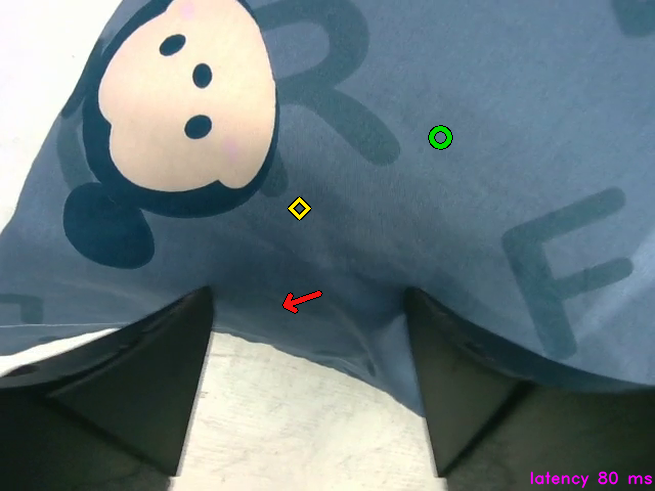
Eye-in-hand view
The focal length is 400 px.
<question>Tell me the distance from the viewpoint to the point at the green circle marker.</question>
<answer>Around 138 mm</answer>
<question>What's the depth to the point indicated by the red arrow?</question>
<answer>Around 157 mm</answer>
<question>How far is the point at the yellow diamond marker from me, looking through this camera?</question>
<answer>Around 146 mm</answer>
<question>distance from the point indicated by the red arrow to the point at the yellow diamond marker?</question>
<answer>Around 39 mm</answer>
